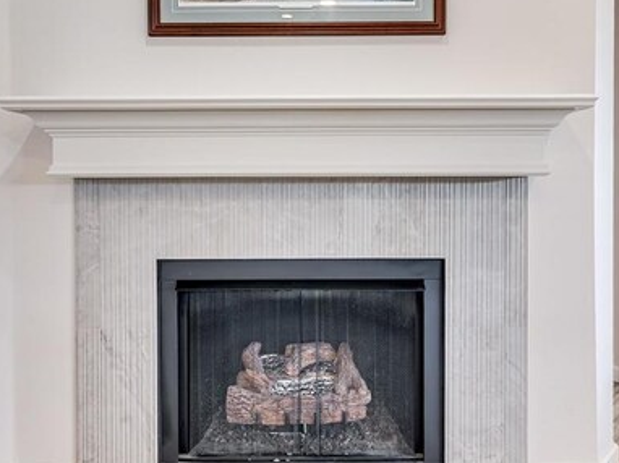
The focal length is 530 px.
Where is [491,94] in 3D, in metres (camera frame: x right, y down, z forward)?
(0.64, -0.49, 1.86)

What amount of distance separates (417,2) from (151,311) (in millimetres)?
1442

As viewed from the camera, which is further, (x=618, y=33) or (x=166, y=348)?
(x=618, y=33)

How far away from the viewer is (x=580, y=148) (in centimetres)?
189

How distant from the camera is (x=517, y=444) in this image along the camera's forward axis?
6.40ft

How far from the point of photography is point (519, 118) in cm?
173

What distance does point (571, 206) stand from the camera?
1903 mm

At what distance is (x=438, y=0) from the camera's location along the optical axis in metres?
1.82

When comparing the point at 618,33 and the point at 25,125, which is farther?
the point at 618,33

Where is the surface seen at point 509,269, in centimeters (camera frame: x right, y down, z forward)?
(70, 13, 190)

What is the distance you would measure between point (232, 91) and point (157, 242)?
1.96 ft

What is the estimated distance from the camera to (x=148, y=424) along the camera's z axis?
1.91 meters

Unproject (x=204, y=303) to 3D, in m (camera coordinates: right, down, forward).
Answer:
(-0.39, 0.26, 1.96)

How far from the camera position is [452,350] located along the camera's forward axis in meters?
1.92

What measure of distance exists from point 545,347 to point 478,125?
835mm

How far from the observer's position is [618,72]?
277cm

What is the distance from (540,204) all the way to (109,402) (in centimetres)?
169

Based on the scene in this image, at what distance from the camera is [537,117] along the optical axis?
173 cm

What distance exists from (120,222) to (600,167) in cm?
174

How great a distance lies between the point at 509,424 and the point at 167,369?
4.04 feet
